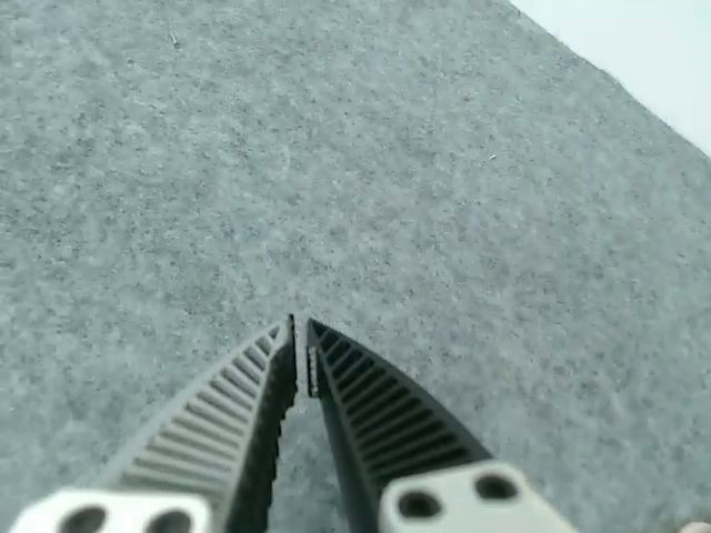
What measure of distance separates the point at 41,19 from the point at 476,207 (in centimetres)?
19.6

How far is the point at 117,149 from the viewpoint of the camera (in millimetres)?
184

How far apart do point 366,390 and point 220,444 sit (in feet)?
0.10

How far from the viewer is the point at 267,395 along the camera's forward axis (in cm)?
10.3

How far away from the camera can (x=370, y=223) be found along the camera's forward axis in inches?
8.44

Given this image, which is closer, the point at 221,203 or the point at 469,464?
the point at 469,464

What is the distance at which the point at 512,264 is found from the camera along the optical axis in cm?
23.0

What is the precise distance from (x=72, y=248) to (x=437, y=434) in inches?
5.20

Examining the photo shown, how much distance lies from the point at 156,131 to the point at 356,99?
9.3 cm

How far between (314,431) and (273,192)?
9.4 centimetres

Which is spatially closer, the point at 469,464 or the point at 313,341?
the point at 469,464

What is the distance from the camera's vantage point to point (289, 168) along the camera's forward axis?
0.21 m

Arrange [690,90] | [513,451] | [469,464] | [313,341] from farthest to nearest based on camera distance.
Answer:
[690,90], [513,451], [313,341], [469,464]

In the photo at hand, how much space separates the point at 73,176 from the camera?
0.17m

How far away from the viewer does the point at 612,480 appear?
205 millimetres

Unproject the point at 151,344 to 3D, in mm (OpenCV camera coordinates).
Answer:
(-61, 26, 157)

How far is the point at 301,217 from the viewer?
7.97 inches

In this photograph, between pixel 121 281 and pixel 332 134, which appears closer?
pixel 121 281

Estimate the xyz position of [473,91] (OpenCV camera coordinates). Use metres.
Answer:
(0.065, -0.087, 0.262)

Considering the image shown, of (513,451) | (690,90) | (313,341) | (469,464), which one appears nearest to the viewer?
(469,464)

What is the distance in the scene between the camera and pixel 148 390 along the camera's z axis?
0.494 ft

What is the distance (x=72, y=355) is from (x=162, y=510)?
0.312 ft

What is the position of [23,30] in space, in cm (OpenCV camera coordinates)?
(-12.4, -8.8, 19.4)
